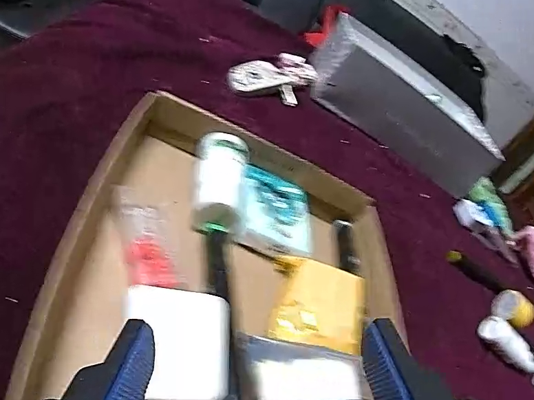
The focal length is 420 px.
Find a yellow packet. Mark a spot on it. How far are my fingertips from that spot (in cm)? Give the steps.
Where the fingertips would meet: pixel (253, 331), depth ≈ 13.1 cm
Yellow packet: pixel (319, 305), depth ≈ 25.0 cm
Forward = object depth - fingertip depth = 25.0 - 13.1 = 11.9 cm
Right of the fingertips ≈ 4.0 cm
Down from the fingertips ≈ 1.6 cm
Total distance = √(forward² + right² + down²) = √(11.9² + 4.0² + 1.6²) = 12.7 cm
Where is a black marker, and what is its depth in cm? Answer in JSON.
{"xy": [218, 261], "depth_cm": 23.9}
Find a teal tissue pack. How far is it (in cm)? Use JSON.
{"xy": [279, 210], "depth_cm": 29.8}
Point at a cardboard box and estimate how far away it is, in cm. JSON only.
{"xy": [60, 272], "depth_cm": 16.0}
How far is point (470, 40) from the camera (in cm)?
154.5
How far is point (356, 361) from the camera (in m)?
0.212
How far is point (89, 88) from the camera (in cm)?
29.2
